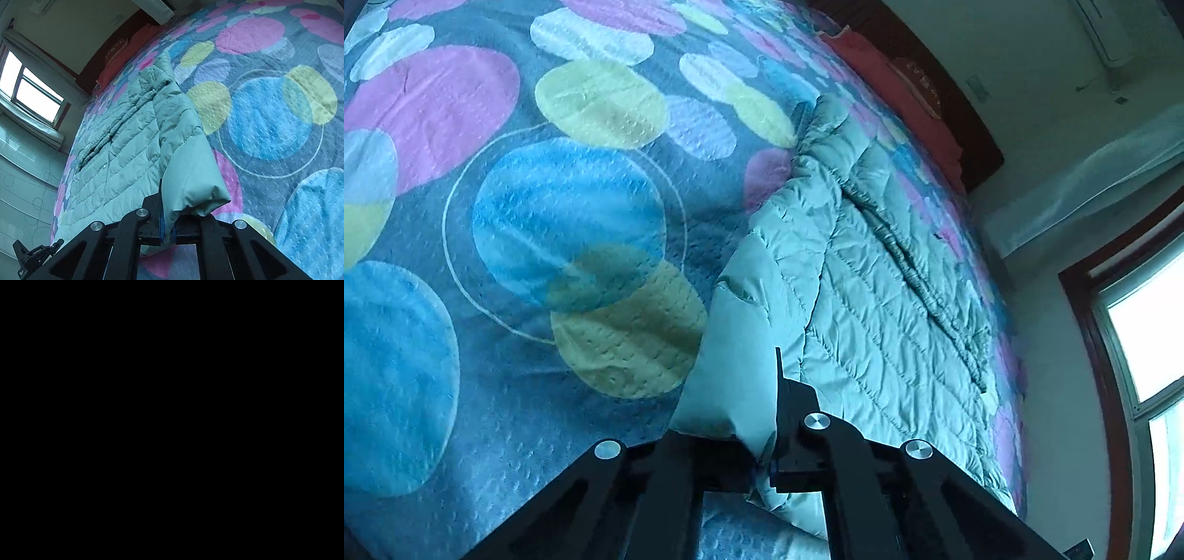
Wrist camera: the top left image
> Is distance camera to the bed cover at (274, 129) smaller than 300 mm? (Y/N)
Y
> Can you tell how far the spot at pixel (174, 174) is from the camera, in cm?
9.1 cm.
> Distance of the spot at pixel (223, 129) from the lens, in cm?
It's 17.0 cm away.
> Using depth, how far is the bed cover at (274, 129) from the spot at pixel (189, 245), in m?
It's about 0.142 m.
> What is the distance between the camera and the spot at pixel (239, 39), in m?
Roughly 0.225 m.
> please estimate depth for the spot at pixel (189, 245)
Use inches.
Approximately 4.5 in.
